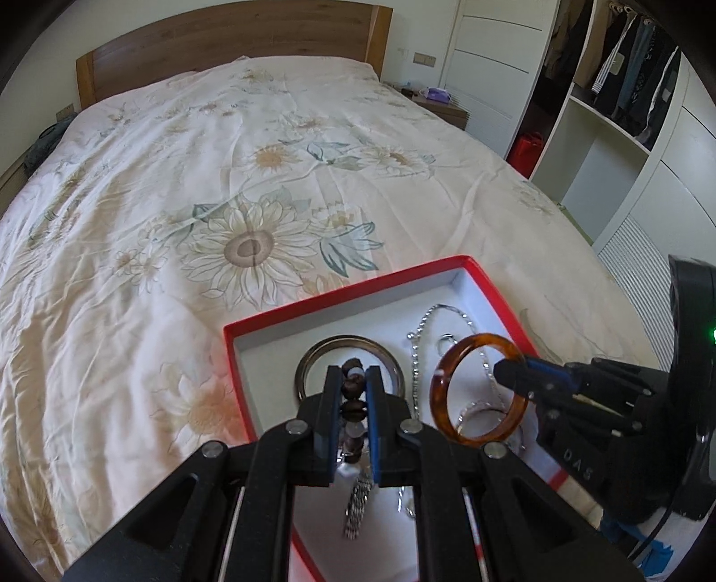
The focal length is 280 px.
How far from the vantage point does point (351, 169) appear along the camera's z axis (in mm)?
358

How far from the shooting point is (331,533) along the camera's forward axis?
12.9 centimetres

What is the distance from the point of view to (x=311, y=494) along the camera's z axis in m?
0.14

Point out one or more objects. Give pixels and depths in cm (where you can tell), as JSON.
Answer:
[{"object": "red bag", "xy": [527, 147], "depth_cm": 109.7}, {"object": "silver chain", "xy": [416, 340]}, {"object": "red-rimmed white box", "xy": [342, 316], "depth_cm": 21.0}, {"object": "wooden headboard", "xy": [224, 49]}, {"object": "bedside table", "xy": [443, 107], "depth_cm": 124.6}, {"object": "dark brown bangle", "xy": [313, 358]}]

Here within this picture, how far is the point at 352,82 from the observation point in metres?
0.85

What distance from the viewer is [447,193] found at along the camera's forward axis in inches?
13.41

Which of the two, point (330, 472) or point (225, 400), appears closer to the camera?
point (330, 472)

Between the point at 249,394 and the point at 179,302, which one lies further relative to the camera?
the point at 179,302

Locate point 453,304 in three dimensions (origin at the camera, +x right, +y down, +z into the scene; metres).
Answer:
(0.089, 0.002, 0.237)

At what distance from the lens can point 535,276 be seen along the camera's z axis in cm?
27.4

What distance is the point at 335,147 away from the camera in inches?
15.80

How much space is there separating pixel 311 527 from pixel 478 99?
189.6 centimetres

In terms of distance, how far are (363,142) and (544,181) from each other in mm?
1351

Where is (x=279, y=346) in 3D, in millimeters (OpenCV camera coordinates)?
(-55, 33, 197)

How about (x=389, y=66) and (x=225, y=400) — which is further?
(x=389, y=66)

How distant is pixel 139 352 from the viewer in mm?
175

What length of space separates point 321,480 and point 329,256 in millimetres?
208

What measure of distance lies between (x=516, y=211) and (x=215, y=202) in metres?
0.42
